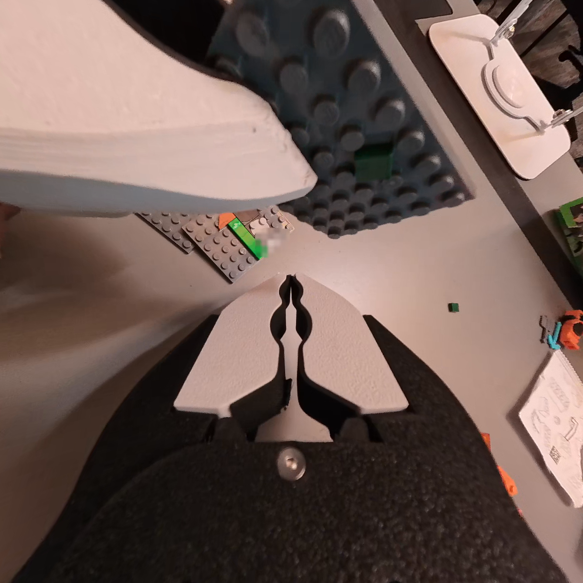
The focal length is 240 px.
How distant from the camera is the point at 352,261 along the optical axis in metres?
0.20

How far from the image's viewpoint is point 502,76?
309 millimetres

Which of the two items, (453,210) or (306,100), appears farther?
(453,210)

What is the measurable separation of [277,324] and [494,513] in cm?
7.4

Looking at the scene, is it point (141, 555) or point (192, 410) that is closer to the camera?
point (141, 555)

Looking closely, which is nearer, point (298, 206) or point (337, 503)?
point (337, 503)

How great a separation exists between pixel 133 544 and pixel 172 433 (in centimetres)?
2.0

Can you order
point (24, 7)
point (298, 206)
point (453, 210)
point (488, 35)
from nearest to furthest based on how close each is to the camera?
1. point (24, 7)
2. point (298, 206)
3. point (453, 210)
4. point (488, 35)

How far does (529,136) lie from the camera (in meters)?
0.32

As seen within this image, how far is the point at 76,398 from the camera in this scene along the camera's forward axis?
130mm

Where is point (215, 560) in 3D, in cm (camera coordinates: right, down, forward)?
(-1.2, 4.2, 3.8)

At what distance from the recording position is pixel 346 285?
19.5cm

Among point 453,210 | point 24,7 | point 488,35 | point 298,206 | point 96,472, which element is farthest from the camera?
point 488,35

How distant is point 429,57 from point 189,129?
0.40m

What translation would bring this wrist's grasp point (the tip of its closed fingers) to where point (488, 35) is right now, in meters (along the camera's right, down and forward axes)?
(0.270, -0.344, 0.192)

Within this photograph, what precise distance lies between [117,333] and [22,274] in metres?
0.06

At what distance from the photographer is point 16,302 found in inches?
5.15

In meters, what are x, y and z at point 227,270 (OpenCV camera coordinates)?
(-0.043, -0.014, 0.165)

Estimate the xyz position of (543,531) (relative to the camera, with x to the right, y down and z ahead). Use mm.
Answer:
(211, 201, 205)

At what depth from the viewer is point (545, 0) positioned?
4.539ft

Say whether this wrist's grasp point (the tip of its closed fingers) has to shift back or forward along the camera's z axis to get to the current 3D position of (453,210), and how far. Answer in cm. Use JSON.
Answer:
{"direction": "forward", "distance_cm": 10.7}

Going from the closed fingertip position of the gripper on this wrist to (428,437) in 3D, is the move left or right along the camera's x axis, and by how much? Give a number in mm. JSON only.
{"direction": "right", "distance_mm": 32}

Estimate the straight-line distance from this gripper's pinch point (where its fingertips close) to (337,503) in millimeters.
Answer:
111

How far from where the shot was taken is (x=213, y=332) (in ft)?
0.29

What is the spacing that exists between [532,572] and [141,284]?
0.18m

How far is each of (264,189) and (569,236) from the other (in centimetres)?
42.4

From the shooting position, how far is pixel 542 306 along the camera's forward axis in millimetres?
264
